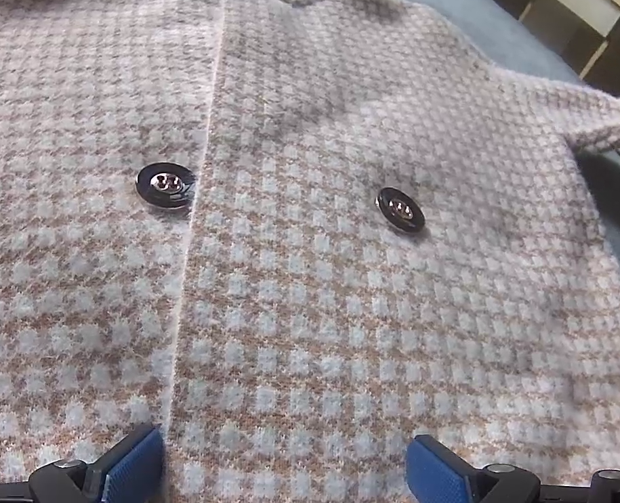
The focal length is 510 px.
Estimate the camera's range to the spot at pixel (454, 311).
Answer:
21.7 cm
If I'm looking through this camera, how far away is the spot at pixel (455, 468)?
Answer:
10.9 cm
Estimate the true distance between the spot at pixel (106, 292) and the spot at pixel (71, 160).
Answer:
7.2 cm
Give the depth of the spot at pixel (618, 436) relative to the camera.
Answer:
20.9 cm
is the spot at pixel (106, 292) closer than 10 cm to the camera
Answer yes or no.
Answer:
no
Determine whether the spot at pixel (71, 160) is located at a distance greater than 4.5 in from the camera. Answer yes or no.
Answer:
yes
